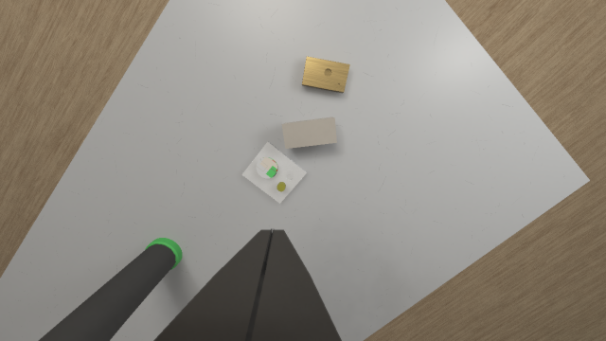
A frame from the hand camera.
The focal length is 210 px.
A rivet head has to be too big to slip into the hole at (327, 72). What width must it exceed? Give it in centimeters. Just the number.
1.5

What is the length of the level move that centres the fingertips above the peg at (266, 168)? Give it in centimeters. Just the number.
9.2

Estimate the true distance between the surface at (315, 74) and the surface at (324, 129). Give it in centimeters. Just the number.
11.0

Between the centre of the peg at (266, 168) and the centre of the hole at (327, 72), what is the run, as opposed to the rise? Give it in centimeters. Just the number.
23.5

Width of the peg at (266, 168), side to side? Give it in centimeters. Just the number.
4.8

